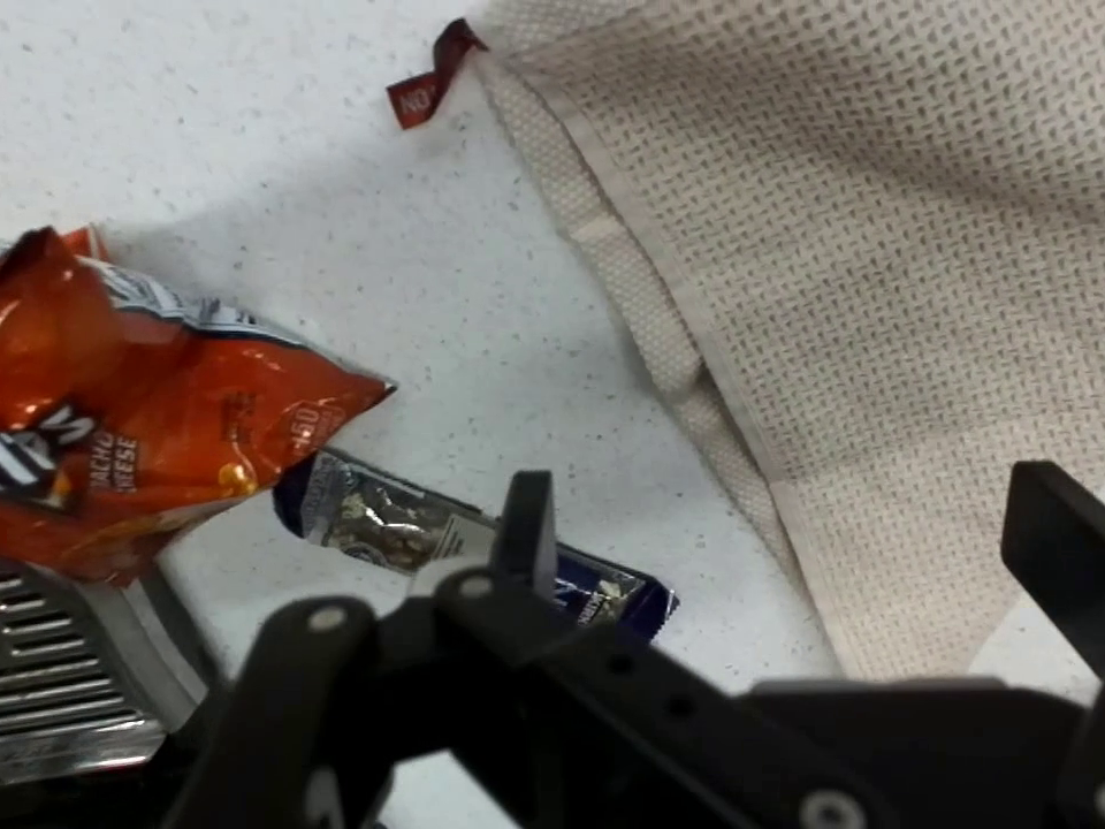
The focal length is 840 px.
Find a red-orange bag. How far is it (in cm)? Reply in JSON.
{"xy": [166, 397], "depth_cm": 25.8}
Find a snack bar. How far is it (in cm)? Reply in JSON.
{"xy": [389, 518], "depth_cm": 31.8}
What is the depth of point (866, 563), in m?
0.327
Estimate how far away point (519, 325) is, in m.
0.285
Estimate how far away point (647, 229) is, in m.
0.259
